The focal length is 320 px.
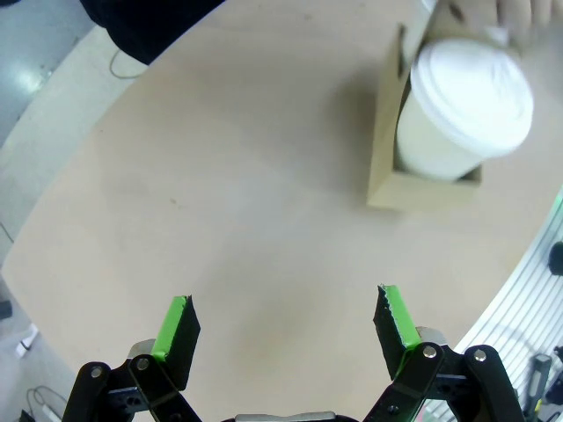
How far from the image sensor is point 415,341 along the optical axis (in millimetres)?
94

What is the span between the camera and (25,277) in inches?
15.26

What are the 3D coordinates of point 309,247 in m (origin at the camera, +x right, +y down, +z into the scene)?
(0.035, 0.040, 0.395)

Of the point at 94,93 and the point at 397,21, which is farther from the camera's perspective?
the point at 94,93

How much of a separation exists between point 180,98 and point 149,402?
397 millimetres

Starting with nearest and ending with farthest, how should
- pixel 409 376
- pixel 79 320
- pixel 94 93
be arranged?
pixel 409 376 → pixel 79 320 → pixel 94 93

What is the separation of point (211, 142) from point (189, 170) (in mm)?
46

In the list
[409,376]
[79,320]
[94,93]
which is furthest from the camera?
[94,93]

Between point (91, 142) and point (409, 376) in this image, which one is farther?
point (91, 142)

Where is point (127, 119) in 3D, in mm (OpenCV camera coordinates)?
(-213, -134, 396)

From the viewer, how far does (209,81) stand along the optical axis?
1.308 feet

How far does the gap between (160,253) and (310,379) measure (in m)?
0.26

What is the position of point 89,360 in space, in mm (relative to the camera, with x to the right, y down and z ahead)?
(-290, 218, 386)

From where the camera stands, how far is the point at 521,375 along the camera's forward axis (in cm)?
52.9

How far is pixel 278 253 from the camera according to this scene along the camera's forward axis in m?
0.39

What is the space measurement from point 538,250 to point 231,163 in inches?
26.10

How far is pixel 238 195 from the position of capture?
39.5cm

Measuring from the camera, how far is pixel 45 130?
1.31 m

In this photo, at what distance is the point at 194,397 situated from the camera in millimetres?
388

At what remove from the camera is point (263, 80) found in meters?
0.40

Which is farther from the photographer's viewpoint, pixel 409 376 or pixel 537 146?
pixel 537 146

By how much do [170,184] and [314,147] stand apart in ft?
0.63

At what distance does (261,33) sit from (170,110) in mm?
168
